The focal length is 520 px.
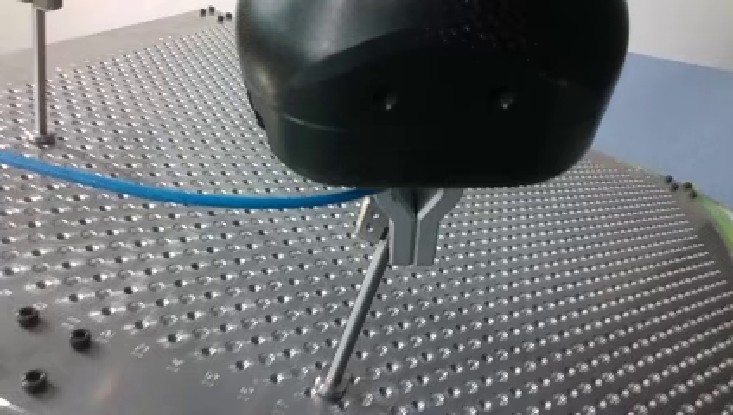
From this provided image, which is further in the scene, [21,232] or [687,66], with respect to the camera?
[687,66]

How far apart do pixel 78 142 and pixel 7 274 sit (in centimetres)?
15.8

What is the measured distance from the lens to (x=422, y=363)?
1.080 feet

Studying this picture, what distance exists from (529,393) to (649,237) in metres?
0.36

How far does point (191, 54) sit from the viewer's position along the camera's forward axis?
0.66 meters

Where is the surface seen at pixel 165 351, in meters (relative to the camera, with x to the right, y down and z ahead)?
(-0.109, 0.070, 0.280)

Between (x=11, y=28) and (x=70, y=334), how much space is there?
1.62m

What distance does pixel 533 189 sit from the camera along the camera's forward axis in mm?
623

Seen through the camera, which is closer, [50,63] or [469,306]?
[469,306]

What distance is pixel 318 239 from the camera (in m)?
0.41

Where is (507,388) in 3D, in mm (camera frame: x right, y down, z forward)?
(86, 107, 334)

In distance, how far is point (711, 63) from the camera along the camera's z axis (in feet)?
3.85

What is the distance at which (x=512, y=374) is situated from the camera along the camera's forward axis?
13.60 inches

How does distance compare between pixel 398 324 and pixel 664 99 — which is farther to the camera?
pixel 664 99

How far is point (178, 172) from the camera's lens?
42.8 cm

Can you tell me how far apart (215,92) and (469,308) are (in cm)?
37.3

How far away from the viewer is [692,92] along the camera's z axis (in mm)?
1127

